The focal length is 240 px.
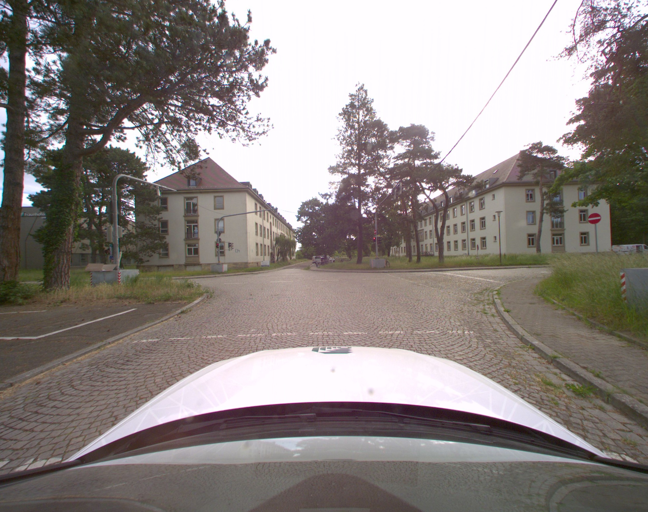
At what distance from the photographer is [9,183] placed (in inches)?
343

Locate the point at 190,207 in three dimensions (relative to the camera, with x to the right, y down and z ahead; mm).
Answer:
(-20796, -6974, 36484)

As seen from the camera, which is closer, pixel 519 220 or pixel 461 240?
pixel 519 220

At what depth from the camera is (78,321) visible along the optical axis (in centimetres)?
621

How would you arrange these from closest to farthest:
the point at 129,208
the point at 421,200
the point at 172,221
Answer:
1. the point at 421,200
2. the point at 129,208
3. the point at 172,221

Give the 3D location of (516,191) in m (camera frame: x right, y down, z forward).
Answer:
(29.19, -9.75, 37.71)

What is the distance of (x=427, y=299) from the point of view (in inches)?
326

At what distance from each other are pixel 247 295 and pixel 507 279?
1419cm

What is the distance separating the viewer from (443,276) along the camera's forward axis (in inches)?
647

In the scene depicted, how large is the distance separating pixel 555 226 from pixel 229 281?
47727 mm

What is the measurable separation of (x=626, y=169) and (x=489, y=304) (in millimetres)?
5152

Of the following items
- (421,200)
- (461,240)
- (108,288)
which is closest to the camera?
(108,288)

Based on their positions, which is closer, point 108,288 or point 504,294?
point 504,294

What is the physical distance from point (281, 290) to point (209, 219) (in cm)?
3009

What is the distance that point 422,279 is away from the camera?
1476cm

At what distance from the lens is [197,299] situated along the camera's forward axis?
29.2ft

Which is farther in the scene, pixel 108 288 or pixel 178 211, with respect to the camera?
pixel 178 211

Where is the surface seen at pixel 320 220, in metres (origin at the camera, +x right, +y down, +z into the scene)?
(-1.41, -5.89, 42.92)

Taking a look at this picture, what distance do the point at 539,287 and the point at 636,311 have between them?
15.9 feet

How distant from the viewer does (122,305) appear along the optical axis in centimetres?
797

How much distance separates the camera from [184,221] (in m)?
36.4

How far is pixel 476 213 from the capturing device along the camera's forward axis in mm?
45111

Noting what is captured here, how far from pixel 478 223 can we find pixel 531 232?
8.22 m
